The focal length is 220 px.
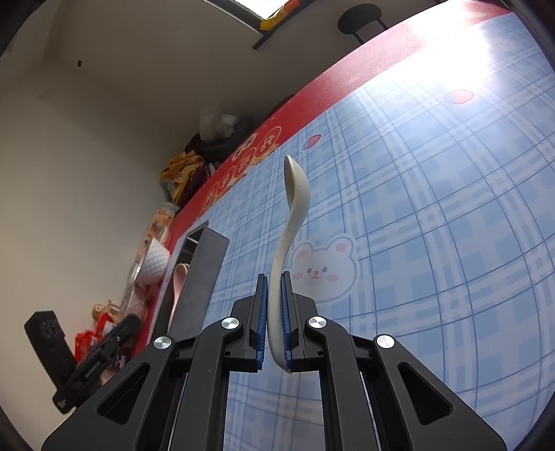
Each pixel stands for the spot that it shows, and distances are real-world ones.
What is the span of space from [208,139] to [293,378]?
3.832ft

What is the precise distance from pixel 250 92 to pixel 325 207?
1150mm

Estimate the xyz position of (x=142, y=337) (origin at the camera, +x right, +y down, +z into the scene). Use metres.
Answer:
(-0.374, 0.310, 0.459)

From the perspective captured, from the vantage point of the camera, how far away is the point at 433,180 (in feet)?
0.352

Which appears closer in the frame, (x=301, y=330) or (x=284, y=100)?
(x=301, y=330)

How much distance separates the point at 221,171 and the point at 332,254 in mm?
501

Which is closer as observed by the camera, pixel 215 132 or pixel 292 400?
pixel 292 400

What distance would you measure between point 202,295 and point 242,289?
0.231 feet

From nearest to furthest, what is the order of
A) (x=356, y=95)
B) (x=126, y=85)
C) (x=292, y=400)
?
(x=292, y=400)
(x=356, y=95)
(x=126, y=85)

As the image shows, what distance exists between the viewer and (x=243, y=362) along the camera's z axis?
0.064 m

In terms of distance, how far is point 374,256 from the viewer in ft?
0.392

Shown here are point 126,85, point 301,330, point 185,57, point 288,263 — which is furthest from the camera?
point 126,85

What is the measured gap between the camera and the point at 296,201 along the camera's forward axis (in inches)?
5.12

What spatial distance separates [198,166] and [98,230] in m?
0.573

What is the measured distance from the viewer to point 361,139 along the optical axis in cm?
18.1

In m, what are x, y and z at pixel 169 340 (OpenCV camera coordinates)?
(-0.039, 0.042, 0.064)

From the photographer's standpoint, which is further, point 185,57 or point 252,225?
point 185,57

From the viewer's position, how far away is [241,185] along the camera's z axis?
0.368 m

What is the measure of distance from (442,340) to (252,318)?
88mm

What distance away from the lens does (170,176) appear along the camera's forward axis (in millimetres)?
1051

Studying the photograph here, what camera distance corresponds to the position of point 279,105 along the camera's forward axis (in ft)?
3.441

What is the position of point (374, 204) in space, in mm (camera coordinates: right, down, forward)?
(66, -15, 138)

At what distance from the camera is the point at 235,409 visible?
0.417ft
